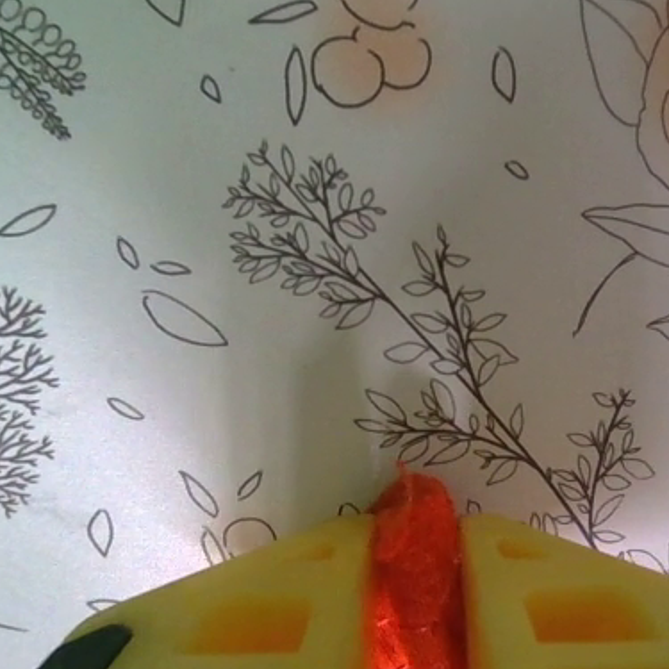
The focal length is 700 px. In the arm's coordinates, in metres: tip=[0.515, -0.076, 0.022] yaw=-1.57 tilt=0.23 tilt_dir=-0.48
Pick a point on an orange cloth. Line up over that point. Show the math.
Orange cloth: pixel (416, 619)
Where the gripper would land: (419, 544)
Error right in the picture ≈ -0.001 m
Error up in the picture ≈ -0.003 m
Picture right, in the arm's axes = (cos(yaw), sin(yaw)) = (cos(-1.57), sin(-1.57)) = (0.001, -1.000)
Picture up, in the arm's axes = (-sin(yaw), cos(yaw)) = (1.000, 0.001)
Move = error right * picture right + error up * picture up = -0.001 * (0.001, -1.000) + (-0.003) * (1.000, 0.001) = (-0.003, 0.001) m
New position = tip + move = (0.515, -0.076) + (-0.003, 0.001) = (0.512, -0.075) m
Distance to move = sqrt((-0.003)^2 + 0.001^2) = 0.003 m
Lined up to begin with (within 0.02 m)? 0.003 < 0.02, so yes
